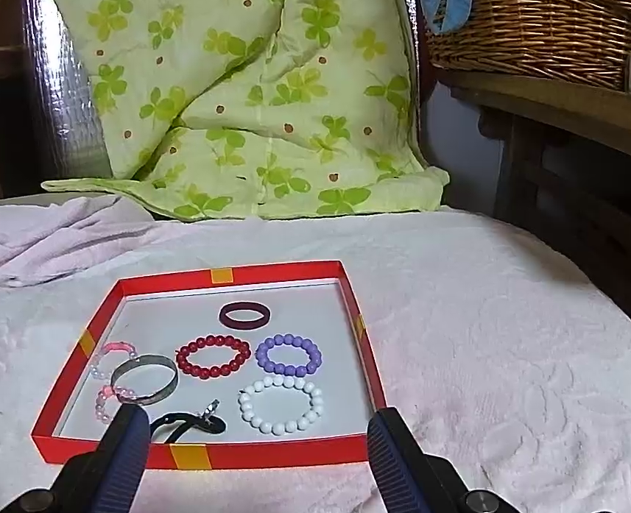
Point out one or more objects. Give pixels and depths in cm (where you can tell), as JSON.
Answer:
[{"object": "wicker basket", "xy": [534, 20], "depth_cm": 59.1}, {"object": "shallow red-rimmed box", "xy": [278, 453], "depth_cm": 28.2}, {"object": "silver bangle", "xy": [144, 379]}, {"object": "dark maroon band", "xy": [245, 316]}]

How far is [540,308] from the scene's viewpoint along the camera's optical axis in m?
0.479

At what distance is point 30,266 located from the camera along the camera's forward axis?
0.622 meters

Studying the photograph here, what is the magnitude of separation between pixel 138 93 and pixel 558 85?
2.783 feet

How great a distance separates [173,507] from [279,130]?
2.571ft

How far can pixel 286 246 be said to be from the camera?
651 millimetres

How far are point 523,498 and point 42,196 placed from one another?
0.964m

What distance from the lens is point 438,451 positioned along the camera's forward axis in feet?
0.998

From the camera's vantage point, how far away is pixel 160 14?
890 mm

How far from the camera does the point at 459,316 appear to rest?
468 mm

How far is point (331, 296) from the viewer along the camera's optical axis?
0.497 meters

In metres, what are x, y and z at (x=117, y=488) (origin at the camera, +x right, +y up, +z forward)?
(-0.041, -0.049, 0.080)

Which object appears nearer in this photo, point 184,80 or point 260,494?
point 260,494

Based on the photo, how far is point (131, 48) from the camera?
0.921m

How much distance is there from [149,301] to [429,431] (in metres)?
0.345

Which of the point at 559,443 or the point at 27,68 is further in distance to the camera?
the point at 27,68

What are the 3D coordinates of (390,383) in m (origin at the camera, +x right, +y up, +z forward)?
(0.067, -0.109, 0.378)

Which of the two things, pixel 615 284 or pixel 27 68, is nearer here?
pixel 615 284
